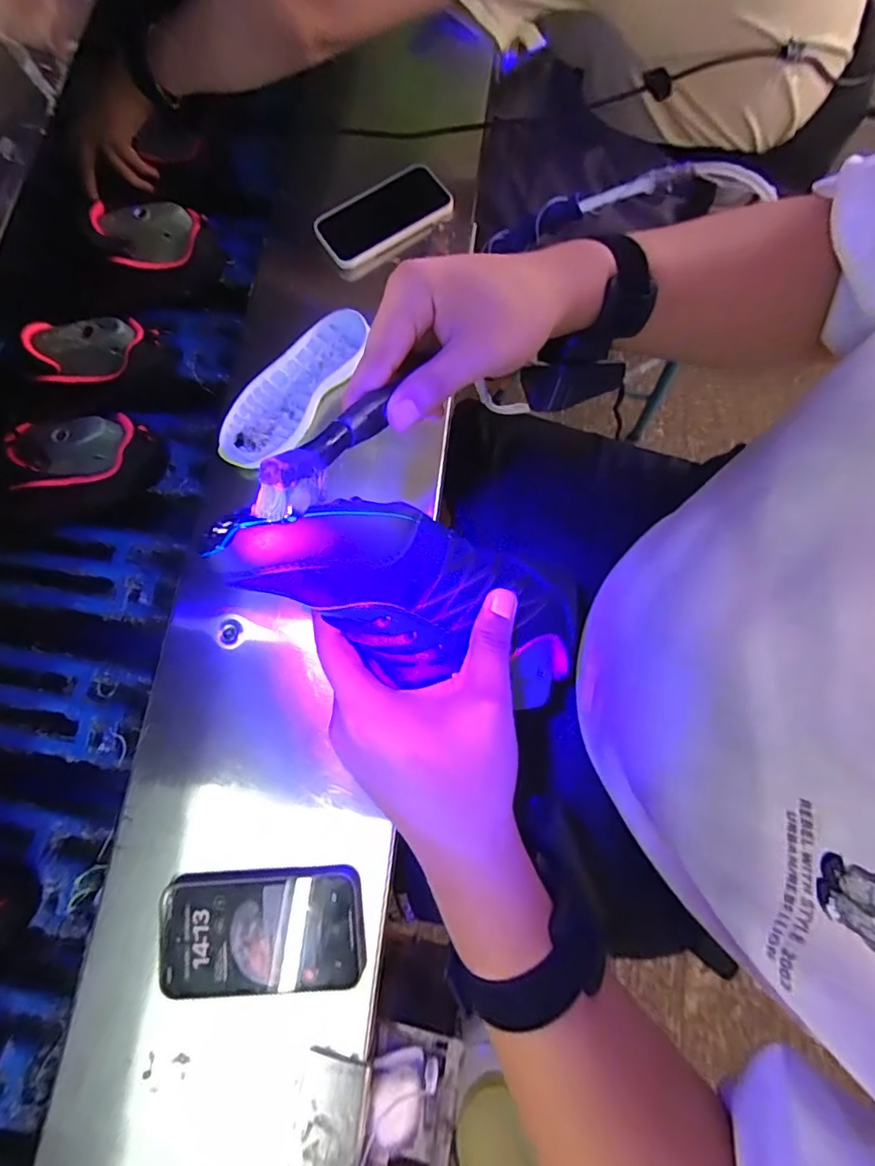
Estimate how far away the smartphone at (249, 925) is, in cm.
42.8
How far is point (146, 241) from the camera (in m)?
0.575
